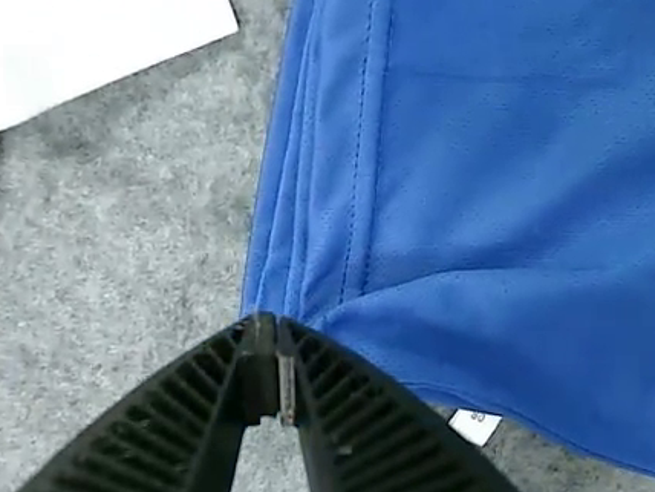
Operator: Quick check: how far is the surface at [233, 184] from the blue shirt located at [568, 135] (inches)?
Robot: A straight line from the surface at [233, 184] to the blue shirt located at [568, 135] would be 3.5 inches long.
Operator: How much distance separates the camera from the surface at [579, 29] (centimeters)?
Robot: The camera sees the surface at [579, 29] at a depth of 17.6 centimeters.
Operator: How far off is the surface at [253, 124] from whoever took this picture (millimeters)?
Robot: From the lens, the surface at [253, 124] is about 186 millimeters away.
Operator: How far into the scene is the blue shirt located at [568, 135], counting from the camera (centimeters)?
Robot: The distance between the lens and the blue shirt located at [568, 135] is 18.0 centimeters.
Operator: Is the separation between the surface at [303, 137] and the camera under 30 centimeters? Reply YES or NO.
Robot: YES.
